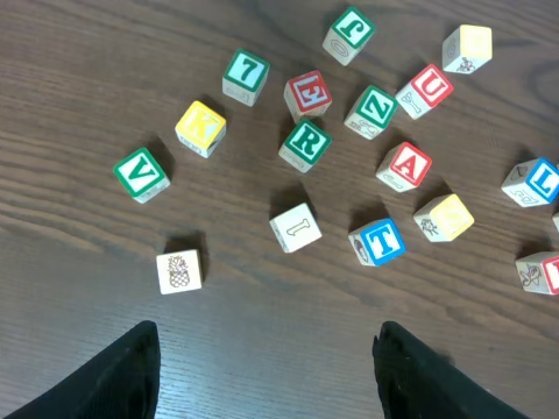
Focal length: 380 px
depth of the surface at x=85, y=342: 29 centimeters
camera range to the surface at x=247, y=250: 32 centimeters
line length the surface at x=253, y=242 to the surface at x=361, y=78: 18 centimeters
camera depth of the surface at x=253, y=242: 32 centimeters
